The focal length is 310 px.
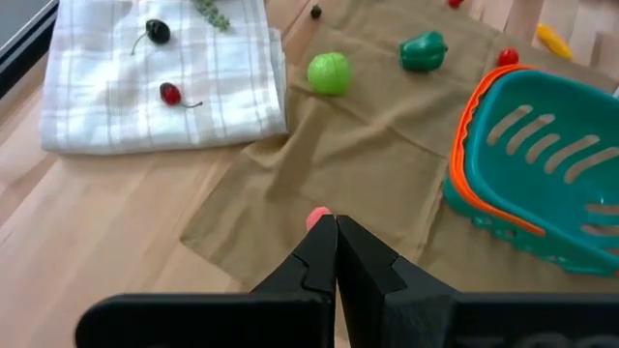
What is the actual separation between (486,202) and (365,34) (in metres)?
0.274

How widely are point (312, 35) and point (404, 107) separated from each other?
153 millimetres

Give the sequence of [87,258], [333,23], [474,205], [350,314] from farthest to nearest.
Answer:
[333,23]
[87,258]
[474,205]
[350,314]

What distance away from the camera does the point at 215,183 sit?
33.7 cm

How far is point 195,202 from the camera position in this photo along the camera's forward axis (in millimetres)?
328

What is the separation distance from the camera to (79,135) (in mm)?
311

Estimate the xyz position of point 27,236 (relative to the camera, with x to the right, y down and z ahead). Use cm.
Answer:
(-27.6, 5.8, 30.1)

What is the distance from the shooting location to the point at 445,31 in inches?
17.20

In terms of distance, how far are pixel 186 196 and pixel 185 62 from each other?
15.3 cm

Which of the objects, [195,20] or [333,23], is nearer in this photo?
[195,20]

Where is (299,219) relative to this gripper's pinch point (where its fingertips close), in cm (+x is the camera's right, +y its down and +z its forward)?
(-2.3, 2.7, 22.2)

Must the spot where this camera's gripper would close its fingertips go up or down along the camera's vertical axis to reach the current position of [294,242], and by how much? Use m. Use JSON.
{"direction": "down", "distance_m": 0.049}

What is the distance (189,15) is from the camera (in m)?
0.376

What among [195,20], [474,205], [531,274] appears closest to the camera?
[474,205]

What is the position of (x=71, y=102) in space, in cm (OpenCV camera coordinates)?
(-24.8, -7.6, 31.9)

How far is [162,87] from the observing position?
329mm

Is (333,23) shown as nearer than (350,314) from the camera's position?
No

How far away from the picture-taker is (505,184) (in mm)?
375

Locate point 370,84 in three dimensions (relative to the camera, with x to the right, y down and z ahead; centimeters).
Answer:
(7.5, -11.6, 39.6)

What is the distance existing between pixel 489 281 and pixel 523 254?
53 mm

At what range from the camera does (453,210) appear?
354mm

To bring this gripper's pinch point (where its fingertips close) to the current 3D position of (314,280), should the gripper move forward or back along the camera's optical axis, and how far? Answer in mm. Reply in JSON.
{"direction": "back", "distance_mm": 47}

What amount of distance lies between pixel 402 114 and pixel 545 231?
0.194 meters

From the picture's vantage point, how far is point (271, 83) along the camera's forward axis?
1.160 ft

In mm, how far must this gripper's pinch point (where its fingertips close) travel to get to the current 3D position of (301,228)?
223

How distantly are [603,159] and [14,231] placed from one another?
0.625 m
